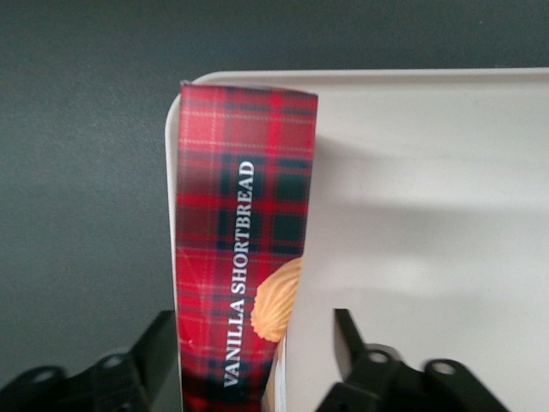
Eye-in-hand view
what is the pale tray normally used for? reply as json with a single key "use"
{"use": "holding or carrying items"}

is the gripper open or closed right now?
open

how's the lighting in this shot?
a bit dim, with soft shadows

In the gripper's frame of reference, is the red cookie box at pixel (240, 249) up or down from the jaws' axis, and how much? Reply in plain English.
Around 4.9cm up, I think.

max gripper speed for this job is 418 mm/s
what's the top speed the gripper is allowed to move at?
418 mm/s

